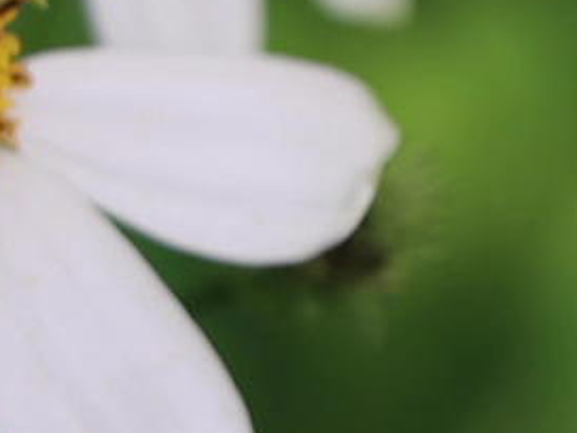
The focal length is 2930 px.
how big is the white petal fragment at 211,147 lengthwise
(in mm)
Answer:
Roughly 13 mm.
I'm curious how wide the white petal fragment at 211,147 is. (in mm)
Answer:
Roughly 7 mm.
